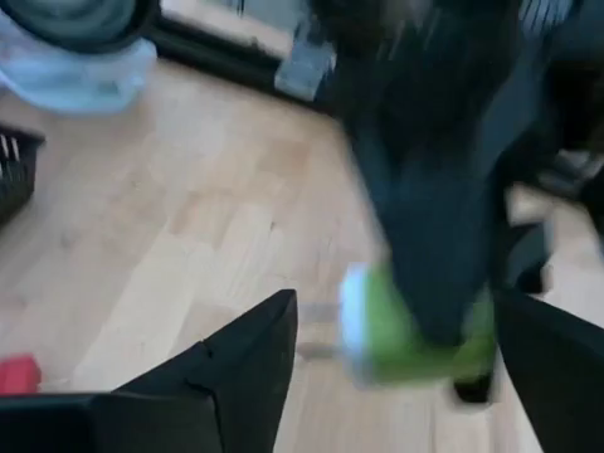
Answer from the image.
range to the green block at pixel (409, 334) from gripper tips: 1 cm
